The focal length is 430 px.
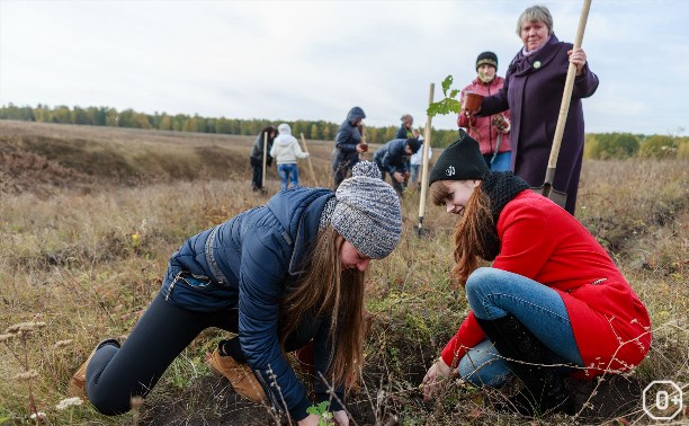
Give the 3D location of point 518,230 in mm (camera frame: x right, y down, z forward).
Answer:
(683, 69, 1685)

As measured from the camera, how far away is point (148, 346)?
1825 mm

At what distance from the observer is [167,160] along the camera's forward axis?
19.5 m

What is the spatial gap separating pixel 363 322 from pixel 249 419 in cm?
65

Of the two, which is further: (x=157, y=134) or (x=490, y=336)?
(x=157, y=134)

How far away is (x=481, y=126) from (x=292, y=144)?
15.2 ft

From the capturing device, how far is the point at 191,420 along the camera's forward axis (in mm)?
1895

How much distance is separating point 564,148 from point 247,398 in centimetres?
249

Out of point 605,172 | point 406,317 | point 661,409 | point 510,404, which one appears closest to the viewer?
point 661,409

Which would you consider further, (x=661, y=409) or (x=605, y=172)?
(x=605, y=172)

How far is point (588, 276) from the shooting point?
1.71 meters

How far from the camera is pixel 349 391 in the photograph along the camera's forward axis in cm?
203

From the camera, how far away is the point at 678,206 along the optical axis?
4.85 meters

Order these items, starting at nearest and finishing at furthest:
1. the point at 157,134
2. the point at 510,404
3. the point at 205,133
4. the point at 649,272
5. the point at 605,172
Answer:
the point at 510,404, the point at 649,272, the point at 605,172, the point at 157,134, the point at 205,133

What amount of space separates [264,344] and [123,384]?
71 cm

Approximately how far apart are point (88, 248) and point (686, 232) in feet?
18.0

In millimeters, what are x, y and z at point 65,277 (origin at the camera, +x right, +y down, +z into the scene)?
(-2105, 489, 3240)

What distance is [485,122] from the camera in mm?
3947

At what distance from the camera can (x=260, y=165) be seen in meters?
9.13

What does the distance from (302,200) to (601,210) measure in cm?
460

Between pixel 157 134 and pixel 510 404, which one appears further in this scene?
pixel 157 134

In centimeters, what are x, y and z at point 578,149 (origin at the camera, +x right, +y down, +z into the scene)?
(158, -43, 290)

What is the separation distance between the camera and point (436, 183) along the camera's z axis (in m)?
1.98
